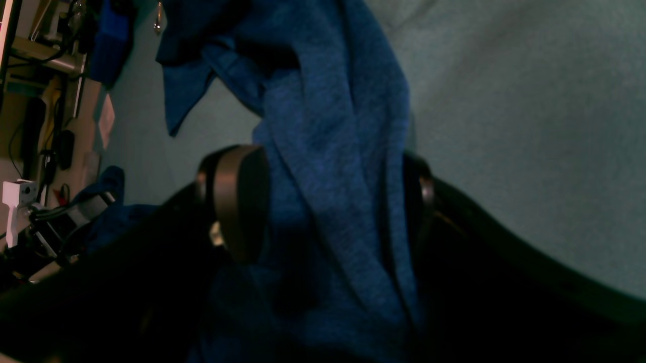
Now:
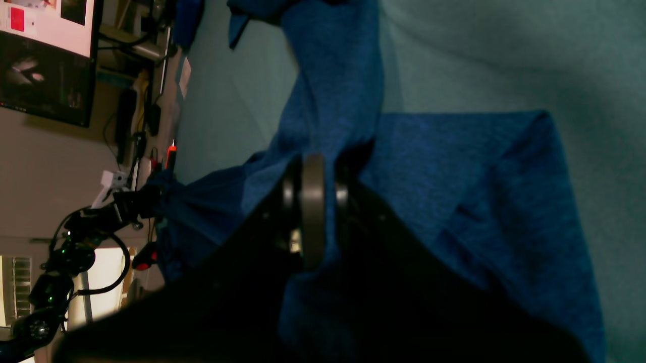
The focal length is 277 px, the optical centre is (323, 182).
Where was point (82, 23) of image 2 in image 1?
out of view
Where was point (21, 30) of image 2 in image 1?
out of view
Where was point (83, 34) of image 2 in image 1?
out of view
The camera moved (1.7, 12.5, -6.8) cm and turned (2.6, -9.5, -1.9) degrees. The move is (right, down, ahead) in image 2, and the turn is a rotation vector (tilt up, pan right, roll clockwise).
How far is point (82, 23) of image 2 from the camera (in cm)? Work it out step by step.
Same point in image 1: out of view, so can't triangulate
Estimated depth ≈ 67.6 cm
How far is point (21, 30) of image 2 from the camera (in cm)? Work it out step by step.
Same point in image 1: out of view, so can't triangulate
Estimated depth ≈ 65.8 cm
